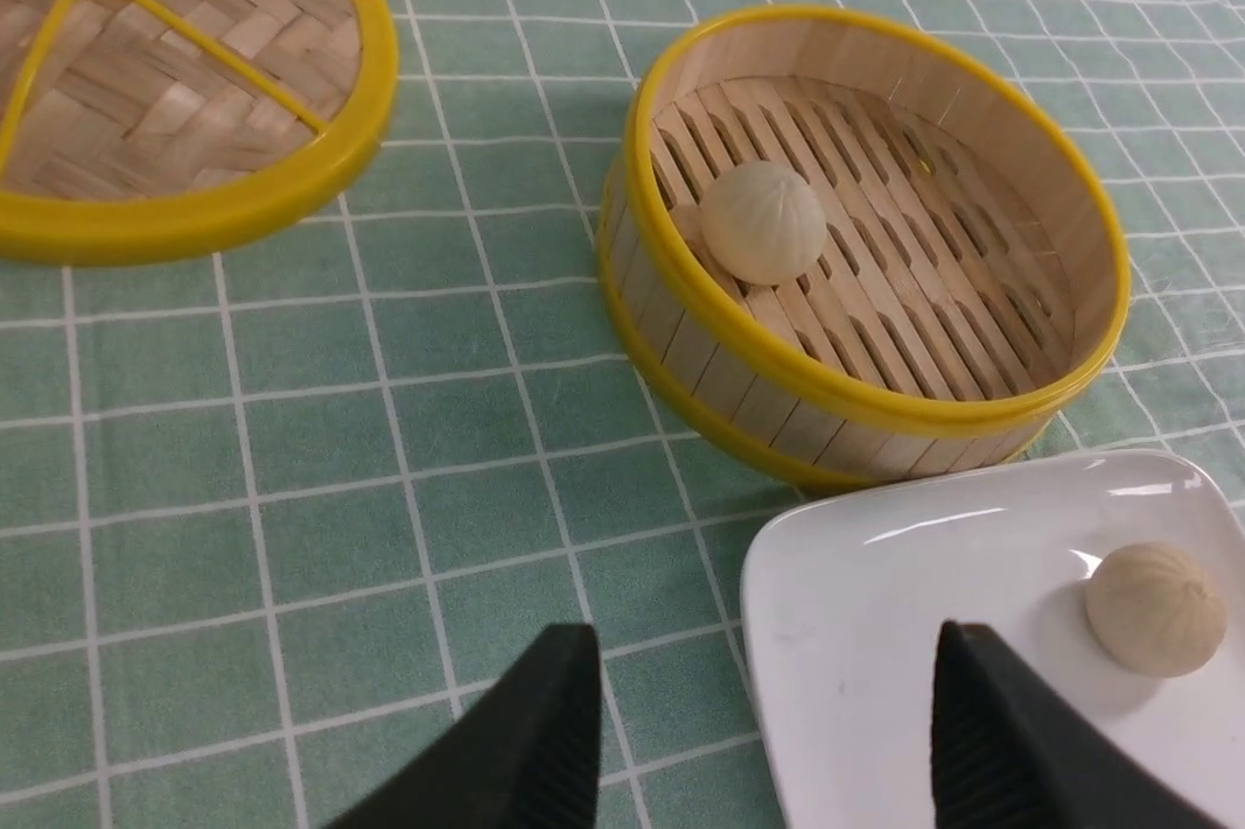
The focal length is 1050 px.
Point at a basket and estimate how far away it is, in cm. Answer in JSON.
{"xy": [896, 125], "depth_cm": 52.2}
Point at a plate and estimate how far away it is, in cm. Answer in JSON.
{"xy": [970, 547], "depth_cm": 42.5}
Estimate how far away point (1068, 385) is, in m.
0.406
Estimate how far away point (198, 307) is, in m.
0.384
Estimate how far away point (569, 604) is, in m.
0.367
